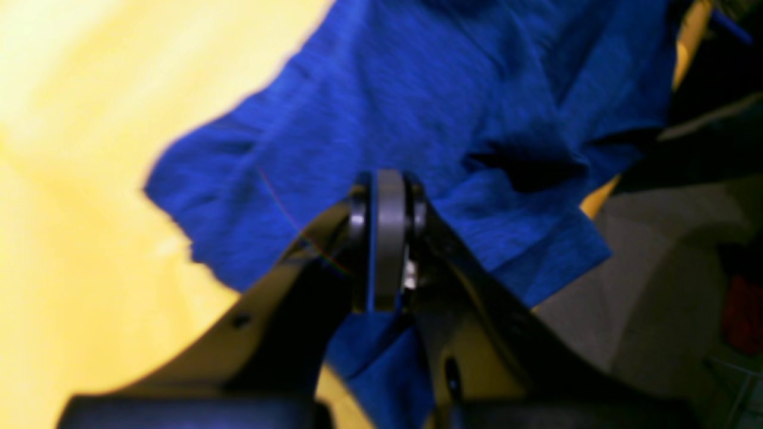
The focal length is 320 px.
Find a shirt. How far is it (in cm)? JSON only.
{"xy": [430, 118], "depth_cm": 15.2}
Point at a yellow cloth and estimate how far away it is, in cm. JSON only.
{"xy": [77, 179], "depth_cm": 14.7}
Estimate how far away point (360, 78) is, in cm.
14.4
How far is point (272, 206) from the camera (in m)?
0.130
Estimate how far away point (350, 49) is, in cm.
14.6
